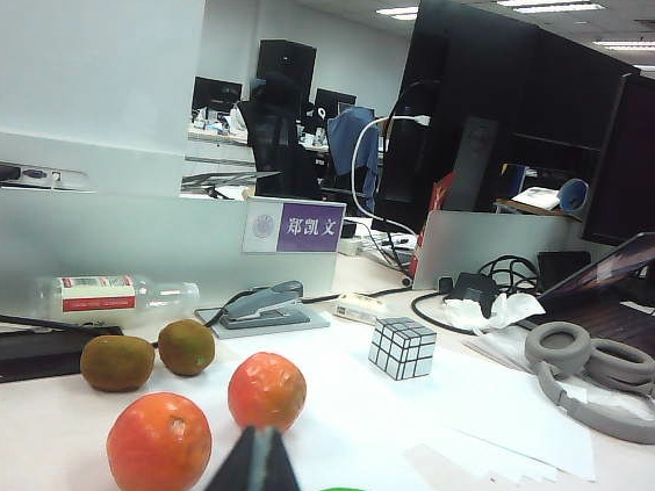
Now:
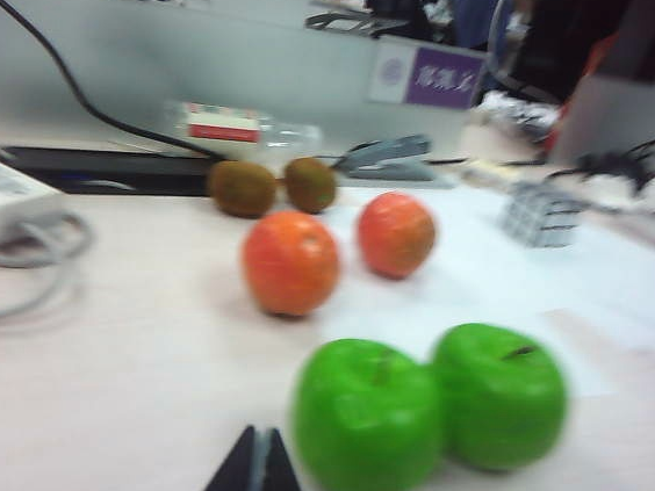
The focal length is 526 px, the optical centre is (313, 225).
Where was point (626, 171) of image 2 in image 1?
[478, 289]
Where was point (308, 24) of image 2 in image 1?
[184, 185]
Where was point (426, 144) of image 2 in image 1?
[300, 288]
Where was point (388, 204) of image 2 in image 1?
[257, 366]
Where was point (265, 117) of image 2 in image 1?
[143, 281]
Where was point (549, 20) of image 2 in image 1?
[399, 163]
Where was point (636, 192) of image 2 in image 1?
[489, 308]
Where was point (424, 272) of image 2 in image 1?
[298, 426]
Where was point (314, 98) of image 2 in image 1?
[191, 256]
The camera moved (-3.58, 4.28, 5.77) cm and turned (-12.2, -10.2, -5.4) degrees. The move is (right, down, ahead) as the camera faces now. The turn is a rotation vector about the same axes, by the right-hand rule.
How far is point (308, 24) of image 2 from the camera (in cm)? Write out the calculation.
Same point in image 1: (184, 185)
Lens distortion: small
Corrected for the turn = (184, 185) rotated by (12.2, 10.2, 5.4) degrees = (287, 63)
Parallax in y = 63 - 24 = 39 px
Pixels from centre = 63 - 225 = -162 px
Depth = (focal length * move down - pixels from centre * move ahead) / parallax = (526 * 4.28 - (-162) * 5.77) / 39 = (2251.28 - (-934.74)) / 39 = 3186.02 / 39 = 81.7 cm
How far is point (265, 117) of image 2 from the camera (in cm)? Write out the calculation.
Same point in image 1: (143, 281)
Lens distortion: small
Corrected for the turn = (143, 281) rotated by (12.2, 10.2, 5.4) degrees = (243, 157)
Parallax in y = 157 - 117 = 40 px
Pixels from centre = 157 - 225 = -68 px
Depth = (focal length * move down - pixels from centre * move ahead) / parallax = (526 * 4.28 - (-68) * 5.77) / 40 = (2251.28 - (-392.36)) / 40 = 2643.64 / 40 = 66.1 cm
